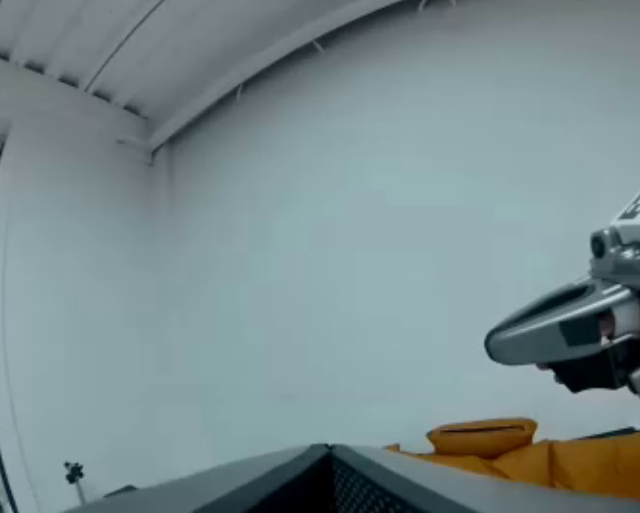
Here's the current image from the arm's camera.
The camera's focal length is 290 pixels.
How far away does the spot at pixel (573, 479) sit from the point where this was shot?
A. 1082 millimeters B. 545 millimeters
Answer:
B
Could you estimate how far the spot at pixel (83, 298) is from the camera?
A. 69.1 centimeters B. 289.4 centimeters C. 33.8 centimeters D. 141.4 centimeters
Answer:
D
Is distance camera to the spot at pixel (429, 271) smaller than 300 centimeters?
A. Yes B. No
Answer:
A
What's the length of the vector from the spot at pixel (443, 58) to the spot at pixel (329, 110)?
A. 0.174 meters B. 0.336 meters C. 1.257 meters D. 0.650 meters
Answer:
D
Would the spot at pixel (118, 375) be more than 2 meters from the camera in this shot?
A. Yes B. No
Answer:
B
